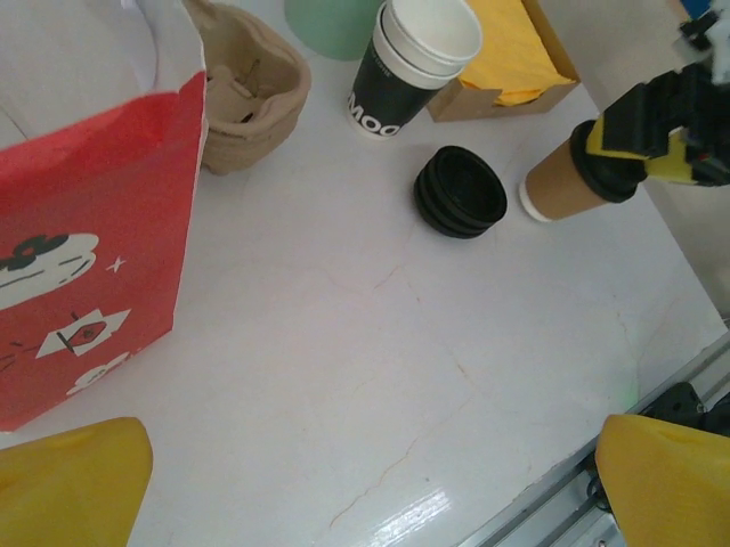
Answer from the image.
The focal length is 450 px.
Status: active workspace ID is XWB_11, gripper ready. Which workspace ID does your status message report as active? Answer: XWB_11
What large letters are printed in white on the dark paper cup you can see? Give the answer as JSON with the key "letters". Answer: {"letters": "MOO"}
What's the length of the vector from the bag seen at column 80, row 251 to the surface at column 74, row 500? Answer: roughly 89 millimeters
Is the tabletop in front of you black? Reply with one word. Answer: No
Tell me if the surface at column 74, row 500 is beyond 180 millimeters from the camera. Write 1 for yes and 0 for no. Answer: 0
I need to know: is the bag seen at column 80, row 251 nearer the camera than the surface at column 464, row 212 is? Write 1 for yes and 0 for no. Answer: 1
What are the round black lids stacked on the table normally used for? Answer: Covering drink cups
